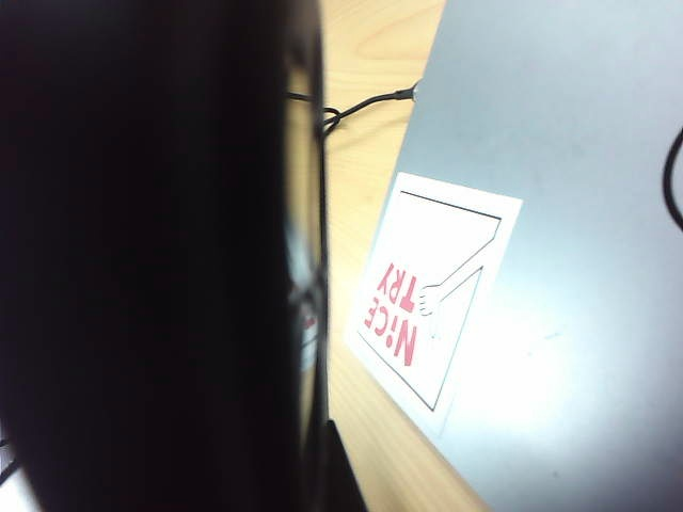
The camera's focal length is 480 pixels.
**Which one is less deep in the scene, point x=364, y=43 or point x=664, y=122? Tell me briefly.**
Closer: point x=664, y=122

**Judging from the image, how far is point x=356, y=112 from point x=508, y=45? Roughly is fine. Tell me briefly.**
Best guess: 8in.

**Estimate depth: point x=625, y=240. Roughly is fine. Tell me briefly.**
I'd estimate 5in.

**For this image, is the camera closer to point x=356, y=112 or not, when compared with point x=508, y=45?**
no

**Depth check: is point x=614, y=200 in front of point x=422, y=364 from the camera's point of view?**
yes

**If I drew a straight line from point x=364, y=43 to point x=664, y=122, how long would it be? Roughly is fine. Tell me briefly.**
Around 12in.

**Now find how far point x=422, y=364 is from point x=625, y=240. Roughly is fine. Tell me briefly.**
approx 4in

